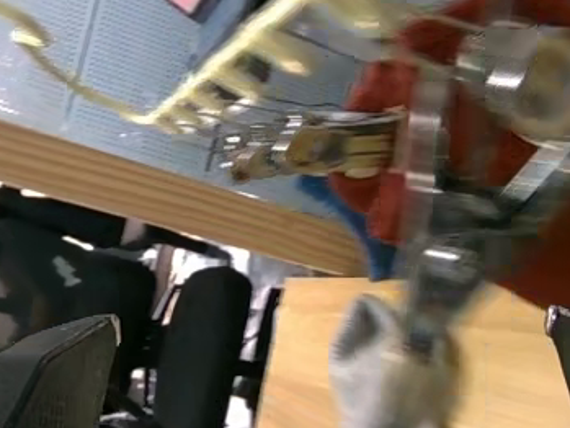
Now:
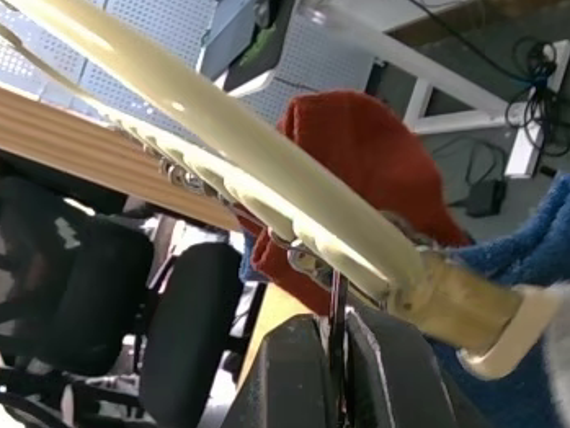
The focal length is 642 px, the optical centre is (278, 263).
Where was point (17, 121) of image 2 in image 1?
[6, 151]
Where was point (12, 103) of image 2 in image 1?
[3, 132]
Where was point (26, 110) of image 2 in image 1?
[16, 138]
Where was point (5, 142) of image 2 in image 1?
out of view
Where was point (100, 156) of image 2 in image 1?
[100, 179]
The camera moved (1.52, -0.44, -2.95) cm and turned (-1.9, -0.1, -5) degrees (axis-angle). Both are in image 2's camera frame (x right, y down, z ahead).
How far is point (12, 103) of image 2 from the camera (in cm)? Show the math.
In image 1: (3, 132)
Lens distortion: small
Corrected for the turn = (3, 132) rotated by (1.9, 0.1, 5) degrees = (16, 86)
Parallax in y = 86 - 103 = -17 px
Pixels from centre = 86 - 263 = -177 px
Depth = (focal length · move down - pixels from centre · move ahead) / parallax = (642 · (-0.44) - (-177) · (-2.95)) / (-17) = (-282.48 - 522.15) / (-17) = -804.63 / (-17) = 47.3 cm
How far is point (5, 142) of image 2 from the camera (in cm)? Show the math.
In image 1: out of view, so can't triangulate
Estimated depth ≈ 47.7 cm
